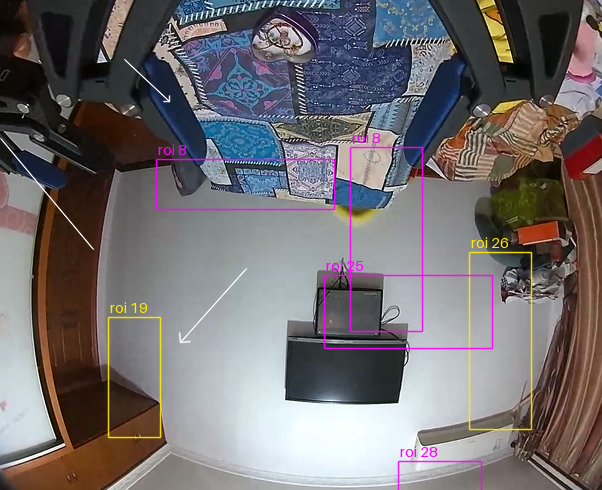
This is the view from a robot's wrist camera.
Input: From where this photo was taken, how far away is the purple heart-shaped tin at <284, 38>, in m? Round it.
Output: Approximately 0.3 m.
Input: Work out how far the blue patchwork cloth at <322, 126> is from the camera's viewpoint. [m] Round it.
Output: Its depth is about 0.6 m.
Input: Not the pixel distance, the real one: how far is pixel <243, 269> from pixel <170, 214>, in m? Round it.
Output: Close to 0.8 m.
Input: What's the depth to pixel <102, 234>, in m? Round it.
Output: Depth: 1.8 m.
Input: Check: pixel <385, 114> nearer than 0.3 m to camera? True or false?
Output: False
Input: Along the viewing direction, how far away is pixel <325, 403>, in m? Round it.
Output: About 1.5 m.
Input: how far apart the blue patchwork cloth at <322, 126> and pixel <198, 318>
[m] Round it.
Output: Roughly 1.6 m.
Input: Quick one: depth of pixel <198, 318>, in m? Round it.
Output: 1.7 m, roughly.
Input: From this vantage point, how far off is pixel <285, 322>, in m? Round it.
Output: It's about 1.6 m away.
